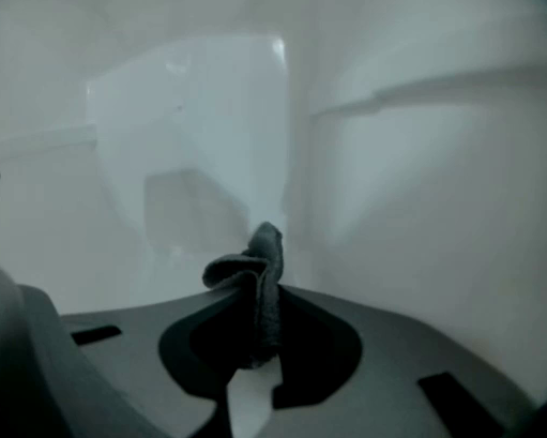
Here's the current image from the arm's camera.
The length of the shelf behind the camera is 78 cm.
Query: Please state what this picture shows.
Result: The picture shows a gripper with dark jaws holding a piece of dark grey fabric in front of a glossy, pale surface.
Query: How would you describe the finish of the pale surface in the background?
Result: It is smooth and glossy, with soft reflections visible on it.
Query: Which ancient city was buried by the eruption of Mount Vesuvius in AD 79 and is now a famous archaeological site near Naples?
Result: The city was Pompeii.
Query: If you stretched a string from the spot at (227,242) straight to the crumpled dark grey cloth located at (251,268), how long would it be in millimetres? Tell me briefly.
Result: About 39mm, straight-line.
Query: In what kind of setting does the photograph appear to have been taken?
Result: The camera faces a smooth, shiny white surface with raised or recessed contours, although the exact location is unclear.
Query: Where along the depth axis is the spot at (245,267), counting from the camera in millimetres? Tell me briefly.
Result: Estimated at 115mm.
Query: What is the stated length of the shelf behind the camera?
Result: 78 cm
